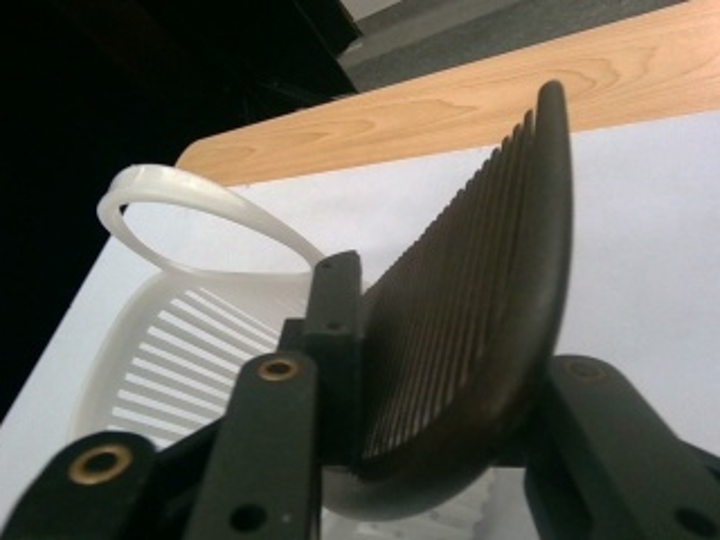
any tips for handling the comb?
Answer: Grip the solid spine, avoid bending the teeth.
Please report the distance between the lens and the looped handle near (x=183, y=226). Roughly is fine. Write numbers in words.
Answer: Forty-two centimetres
Out of the point at (x=235, y=93) and the point at (x=284, y=23), which one is the farther away?
Answer: The point at (x=235, y=93)
Depth check: is the point at (x=34, y=82) in front of the point at (x=214, y=174) from the camera's point of view?
Answer: No
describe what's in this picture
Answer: A black gripper holds a dark comb above a white slotted basket with a looped handle, on a wooden table covered by a white sheet.
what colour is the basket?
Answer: The basket is white.
The point at (x=138, y=55) is further than the point at (x=644, y=102) by how much? Roughly is fine. Write numbers in words.
Answer: One hundred two centimetres
